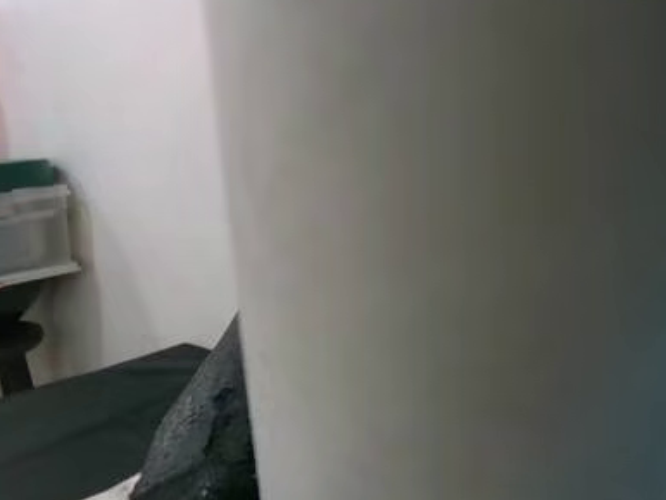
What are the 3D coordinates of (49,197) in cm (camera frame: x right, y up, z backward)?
(-44.0, 8.3, -112.5)

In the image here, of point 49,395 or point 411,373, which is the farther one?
point 49,395

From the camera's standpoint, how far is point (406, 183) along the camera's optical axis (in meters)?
0.051

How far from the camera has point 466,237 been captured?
5.0cm

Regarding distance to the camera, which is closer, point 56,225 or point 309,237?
point 309,237

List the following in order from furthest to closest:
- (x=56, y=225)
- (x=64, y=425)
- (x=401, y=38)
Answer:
(x=56, y=225) > (x=64, y=425) > (x=401, y=38)

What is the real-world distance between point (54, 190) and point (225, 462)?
1147 millimetres

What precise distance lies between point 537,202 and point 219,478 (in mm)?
41

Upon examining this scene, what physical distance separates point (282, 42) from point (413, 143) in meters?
0.013

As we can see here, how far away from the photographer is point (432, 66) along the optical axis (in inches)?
1.84

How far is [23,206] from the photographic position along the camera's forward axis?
3.624 ft

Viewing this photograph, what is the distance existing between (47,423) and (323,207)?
0.881 meters

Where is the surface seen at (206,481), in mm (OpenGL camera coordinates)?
(-12, -22, -69)

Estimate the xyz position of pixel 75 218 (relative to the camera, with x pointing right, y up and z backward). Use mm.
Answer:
(-413, 53, -1164)

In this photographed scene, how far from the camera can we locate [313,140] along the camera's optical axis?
0.054 metres

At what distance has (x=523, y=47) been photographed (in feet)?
0.146

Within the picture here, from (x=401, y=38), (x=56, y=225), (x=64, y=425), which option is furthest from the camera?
(x=56, y=225)

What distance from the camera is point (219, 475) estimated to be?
0.228ft

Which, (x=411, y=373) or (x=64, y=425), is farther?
(x=64, y=425)

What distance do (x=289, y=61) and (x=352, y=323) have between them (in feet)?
0.070

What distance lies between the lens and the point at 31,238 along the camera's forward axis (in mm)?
1120

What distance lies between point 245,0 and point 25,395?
941 mm

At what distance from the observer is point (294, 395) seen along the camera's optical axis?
6.5 cm
